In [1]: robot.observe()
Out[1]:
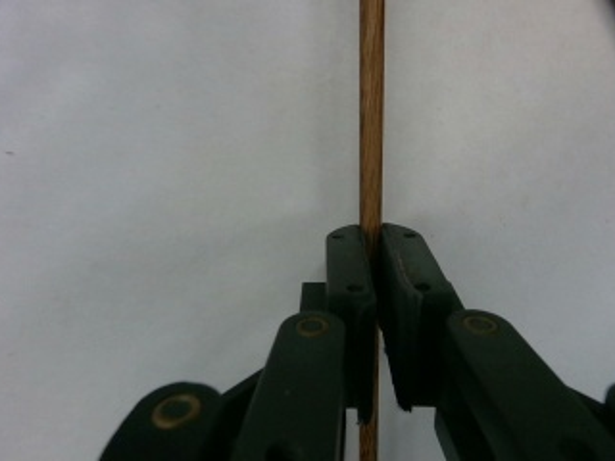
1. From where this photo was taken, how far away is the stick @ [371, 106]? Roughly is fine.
Close to 0.10 meters.
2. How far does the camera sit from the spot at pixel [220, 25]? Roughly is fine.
Depth: 0.11 meters.
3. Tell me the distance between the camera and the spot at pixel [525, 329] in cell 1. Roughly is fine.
Approximately 0.12 meters.
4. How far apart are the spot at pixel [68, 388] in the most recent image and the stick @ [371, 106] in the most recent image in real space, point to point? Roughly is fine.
approx 0.11 meters
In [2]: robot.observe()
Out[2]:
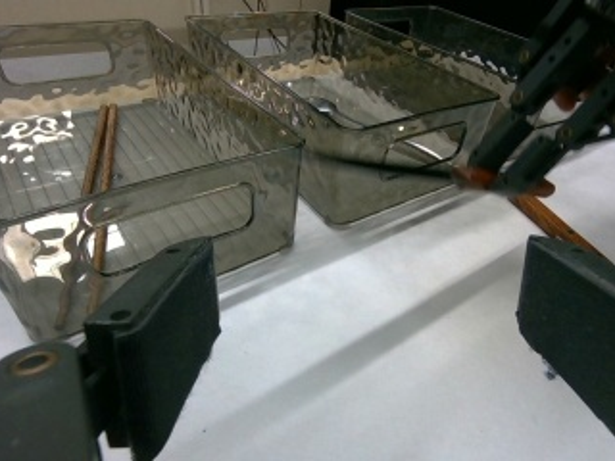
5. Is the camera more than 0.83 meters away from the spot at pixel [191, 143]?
no
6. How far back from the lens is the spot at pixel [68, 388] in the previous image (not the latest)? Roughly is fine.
0.12 meters from the camera.
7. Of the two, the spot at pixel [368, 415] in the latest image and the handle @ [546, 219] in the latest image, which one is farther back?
That would be the handle @ [546, 219] in the latest image.
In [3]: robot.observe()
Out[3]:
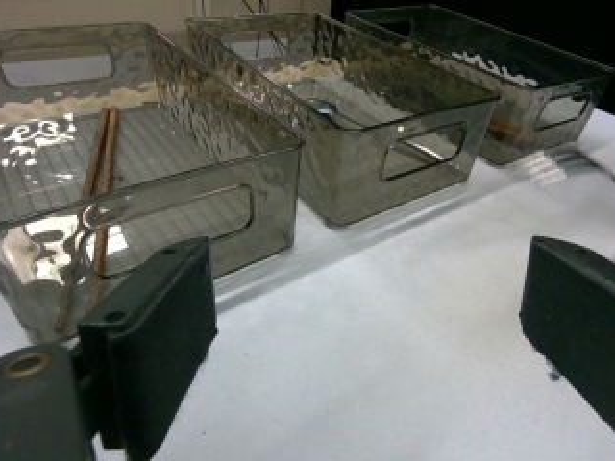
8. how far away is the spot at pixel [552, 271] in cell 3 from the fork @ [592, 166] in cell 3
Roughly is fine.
It comes to 0.40 meters.
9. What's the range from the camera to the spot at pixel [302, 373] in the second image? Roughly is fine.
Somewhere near 0.20 meters.
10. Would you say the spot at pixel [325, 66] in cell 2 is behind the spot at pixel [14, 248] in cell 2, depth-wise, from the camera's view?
yes
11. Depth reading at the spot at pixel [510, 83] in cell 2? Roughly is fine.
Approximately 0.34 meters.
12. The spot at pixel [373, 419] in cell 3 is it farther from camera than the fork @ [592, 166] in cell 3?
no
